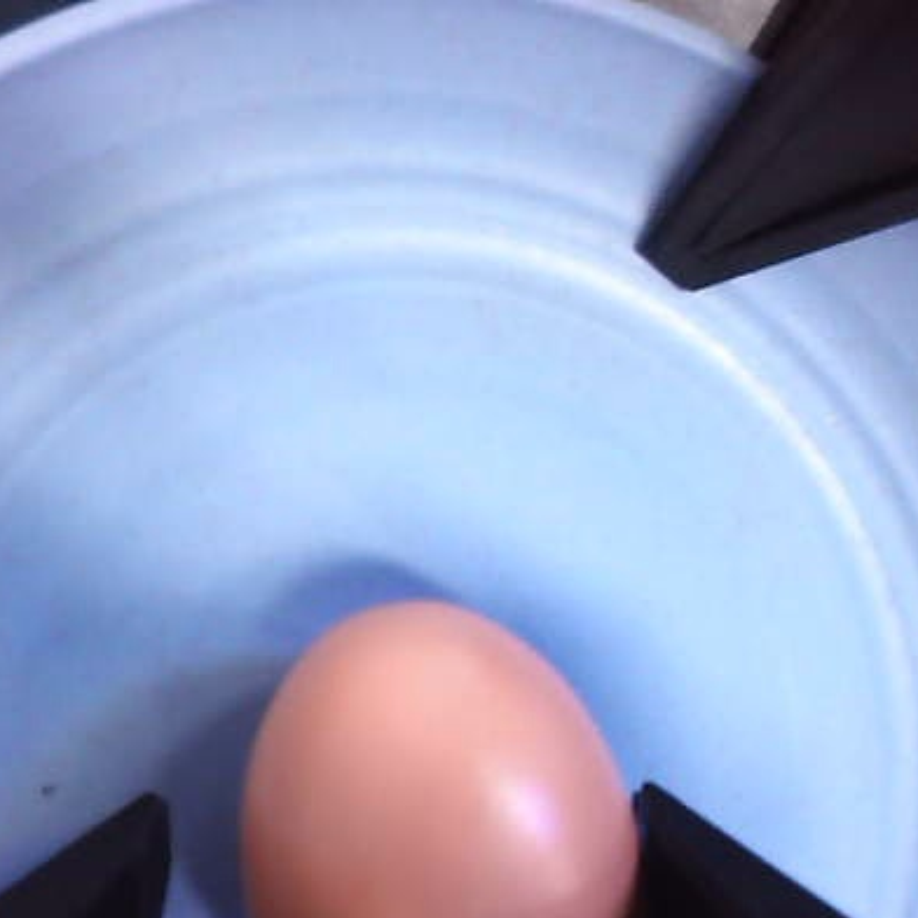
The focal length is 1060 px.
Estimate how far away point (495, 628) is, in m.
0.12
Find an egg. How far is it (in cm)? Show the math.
Pixel: (441, 825)
Edges: (244, 870), (637, 856)
Size in the image = sqrt((637 - 244)^2 + (870 - 856)^2) = 393 px
Actual size: about 4.1 cm
Depth = focal length * actual size / size in the image = 1060 * 4.1 / 393 = 11.1 cm
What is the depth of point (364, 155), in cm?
13.4
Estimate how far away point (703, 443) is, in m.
0.16
